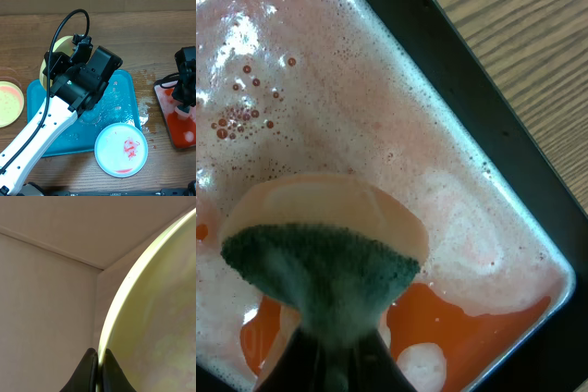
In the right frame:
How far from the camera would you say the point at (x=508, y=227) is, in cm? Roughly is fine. 20 cm
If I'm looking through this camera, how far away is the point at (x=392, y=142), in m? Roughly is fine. 0.17 m
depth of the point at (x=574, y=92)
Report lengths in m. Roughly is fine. 0.21 m
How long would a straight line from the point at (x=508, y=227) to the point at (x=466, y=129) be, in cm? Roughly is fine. 6 cm
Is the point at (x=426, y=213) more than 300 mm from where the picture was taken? No
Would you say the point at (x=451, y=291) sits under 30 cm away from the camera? Yes
